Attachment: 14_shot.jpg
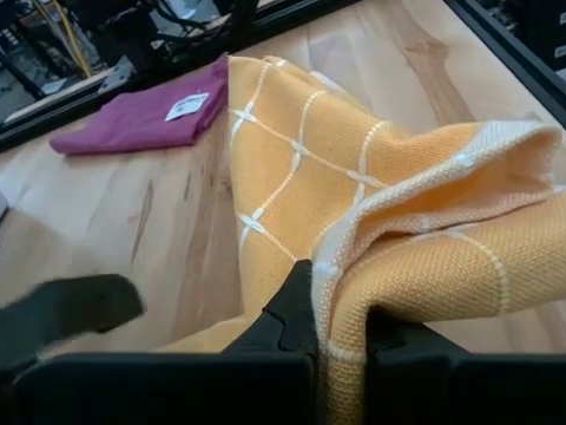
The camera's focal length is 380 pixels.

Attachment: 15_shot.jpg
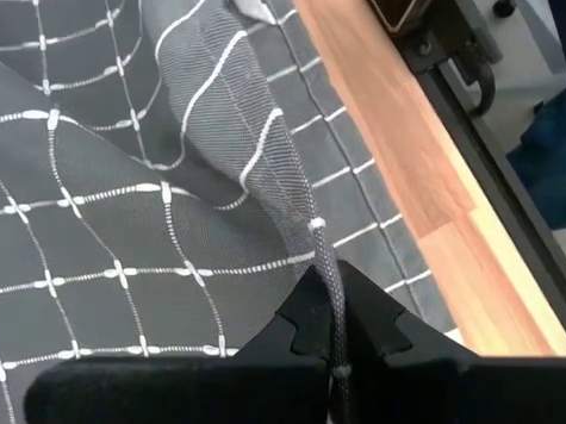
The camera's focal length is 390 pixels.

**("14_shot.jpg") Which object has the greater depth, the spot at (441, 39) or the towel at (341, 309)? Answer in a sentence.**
The spot at (441, 39) is further away.

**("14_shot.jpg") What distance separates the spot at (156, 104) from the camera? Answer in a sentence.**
The camera is 18.0 inches from the spot at (156, 104).

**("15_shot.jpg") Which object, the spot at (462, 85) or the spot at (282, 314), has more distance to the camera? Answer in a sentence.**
The spot at (462, 85) is more distant.

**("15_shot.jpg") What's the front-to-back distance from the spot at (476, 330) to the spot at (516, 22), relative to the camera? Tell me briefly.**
Close to 34.9 inches.

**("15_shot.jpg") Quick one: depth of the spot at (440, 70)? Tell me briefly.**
Maybe 8.0 inches.

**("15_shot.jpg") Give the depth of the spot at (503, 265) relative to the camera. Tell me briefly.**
Estimated at 7.4 inches.

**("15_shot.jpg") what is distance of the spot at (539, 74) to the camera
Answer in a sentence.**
Its depth is about 40.2 inches.

